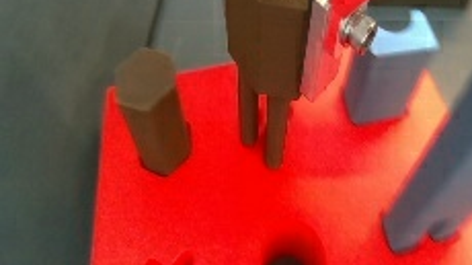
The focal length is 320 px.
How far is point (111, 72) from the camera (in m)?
0.266
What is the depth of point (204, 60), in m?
0.305
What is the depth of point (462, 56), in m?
0.307
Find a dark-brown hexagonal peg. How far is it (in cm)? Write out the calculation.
Position in the image: (148, 99)
Endpoints: (125, 117), (179, 105)
Apparent size = √((179 - 125)² + (117 - 105)²) = 55 px
Real size ≈ 2.7 cm
Distance from the camera = focal length × real size / apparent size = 320 × 2.7 / 55 = 15.7 cm
